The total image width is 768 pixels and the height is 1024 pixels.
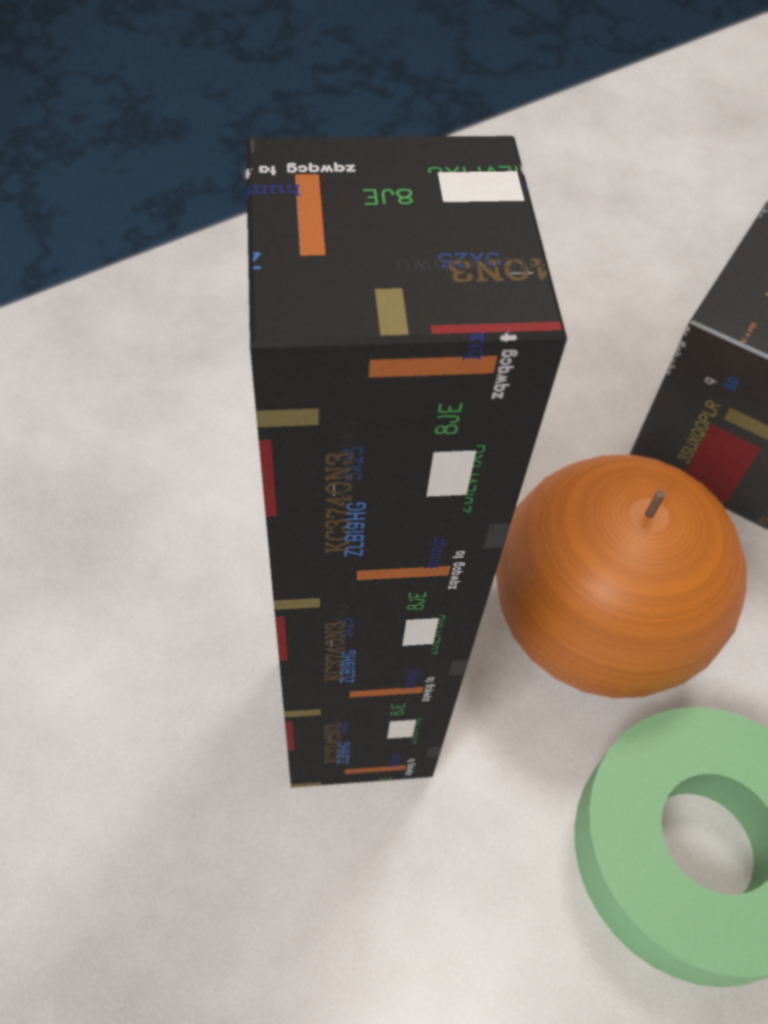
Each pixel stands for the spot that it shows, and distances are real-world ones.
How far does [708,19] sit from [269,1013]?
88.38 inches

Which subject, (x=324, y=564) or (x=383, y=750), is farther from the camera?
(x=383, y=750)

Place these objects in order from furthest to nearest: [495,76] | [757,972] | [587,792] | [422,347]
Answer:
[495,76], [587,792], [757,972], [422,347]

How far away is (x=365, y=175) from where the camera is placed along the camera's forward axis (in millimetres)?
141

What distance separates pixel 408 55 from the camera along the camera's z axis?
1.893 metres

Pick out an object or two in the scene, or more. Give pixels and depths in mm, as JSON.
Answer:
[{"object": "box", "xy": [390, 425], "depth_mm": 138}]

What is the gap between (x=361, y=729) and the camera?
0.242 meters

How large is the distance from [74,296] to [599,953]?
0.980 feet

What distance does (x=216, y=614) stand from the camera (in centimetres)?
30.7

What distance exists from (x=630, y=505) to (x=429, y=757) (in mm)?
88

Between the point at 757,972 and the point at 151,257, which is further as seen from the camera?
the point at 151,257

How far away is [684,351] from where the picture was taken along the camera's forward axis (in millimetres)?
299

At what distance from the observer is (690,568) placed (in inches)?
9.92

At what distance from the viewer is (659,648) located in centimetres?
25.3

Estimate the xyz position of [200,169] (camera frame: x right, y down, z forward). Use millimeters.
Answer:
(-320, -598, 1671)

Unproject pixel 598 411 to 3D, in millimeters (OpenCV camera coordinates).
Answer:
(81, -38, 362)

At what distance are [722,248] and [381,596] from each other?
30.5cm

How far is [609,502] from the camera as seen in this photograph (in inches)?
10.22
